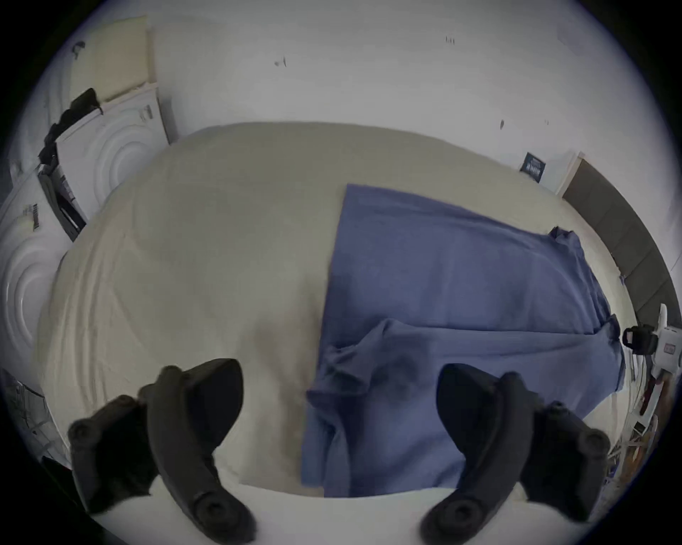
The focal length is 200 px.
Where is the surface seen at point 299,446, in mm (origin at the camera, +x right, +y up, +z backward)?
(-30, -125, -107)

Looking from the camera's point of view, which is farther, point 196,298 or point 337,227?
point 337,227

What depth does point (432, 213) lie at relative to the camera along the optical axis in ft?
0.807

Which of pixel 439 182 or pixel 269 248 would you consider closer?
pixel 269 248

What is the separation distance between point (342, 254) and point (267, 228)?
9.6 centimetres

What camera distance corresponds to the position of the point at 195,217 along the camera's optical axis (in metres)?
0.234

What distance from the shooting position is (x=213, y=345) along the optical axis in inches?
5.61

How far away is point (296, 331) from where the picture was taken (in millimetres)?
157

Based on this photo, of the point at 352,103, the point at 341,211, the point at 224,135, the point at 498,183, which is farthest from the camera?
the point at 352,103

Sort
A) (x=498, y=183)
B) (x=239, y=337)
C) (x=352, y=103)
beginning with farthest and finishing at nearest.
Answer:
(x=352, y=103) > (x=498, y=183) > (x=239, y=337)

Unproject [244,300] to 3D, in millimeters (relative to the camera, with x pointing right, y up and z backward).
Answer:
(-88, -25, -169)

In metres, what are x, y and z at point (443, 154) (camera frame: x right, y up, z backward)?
(0.309, 0.362, -0.493)

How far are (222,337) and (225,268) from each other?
75 mm

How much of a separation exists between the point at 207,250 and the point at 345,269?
160 mm

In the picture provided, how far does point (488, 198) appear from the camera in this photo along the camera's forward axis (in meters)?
0.344

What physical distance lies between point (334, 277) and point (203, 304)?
13.1 centimetres

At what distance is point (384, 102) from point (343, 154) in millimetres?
494

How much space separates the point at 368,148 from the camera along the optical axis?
1.402 ft

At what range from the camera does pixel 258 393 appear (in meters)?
0.126

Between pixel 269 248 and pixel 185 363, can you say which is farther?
pixel 269 248

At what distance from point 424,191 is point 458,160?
1.119 ft

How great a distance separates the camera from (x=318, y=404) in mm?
127

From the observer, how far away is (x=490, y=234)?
23.9cm
